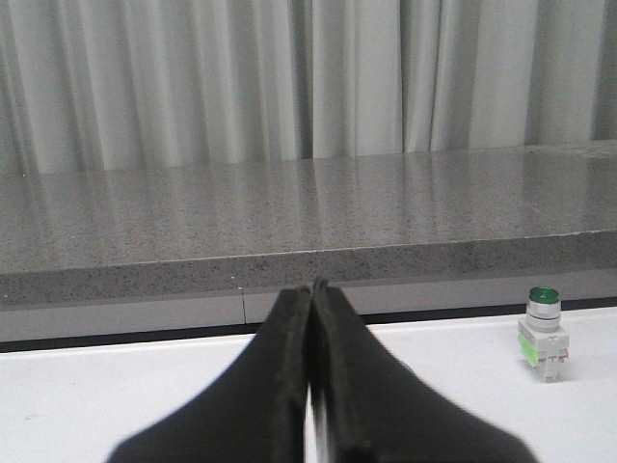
Input: Let me know the depth of point (21, 287). Tell me briefly.
Output: The z-distance from the camera to point (21, 287) is 51.2 cm.
Input: Let me know the depth of point (324, 359). Tell me briefly.
Output: The z-distance from the camera to point (324, 359) is 9.4 cm.
Input: Let me know the depth of point (259, 345). Tell me briefly.
Output: The z-distance from the camera to point (259, 345) is 9.0 cm.
Input: Let me know the depth of point (574, 133). Tell me briefly.
Output: The z-distance from the camera to point (574, 133) is 112.5 cm.
Input: Let me know the depth of point (361, 91). Tell me briefly.
Output: The z-distance from the camera to point (361, 91) is 105.7 cm.
